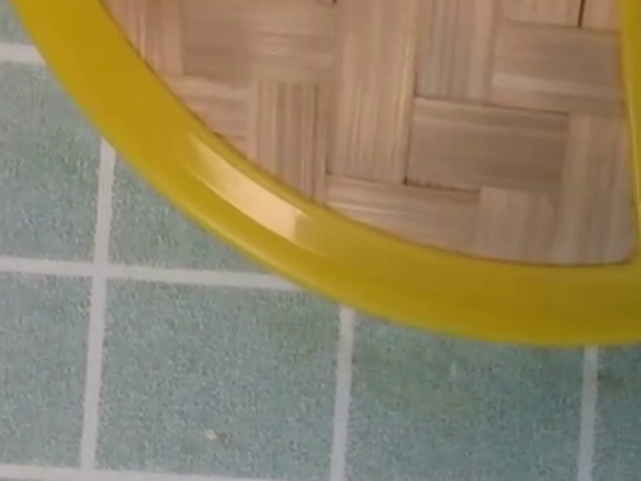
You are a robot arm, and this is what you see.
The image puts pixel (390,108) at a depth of 23.1 centimetres.
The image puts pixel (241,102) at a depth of 23.4 centimetres.
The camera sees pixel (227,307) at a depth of 25.1 centimetres.
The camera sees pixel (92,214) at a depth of 25.3 centimetres.
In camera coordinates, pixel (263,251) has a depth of 23.5 centimetres.
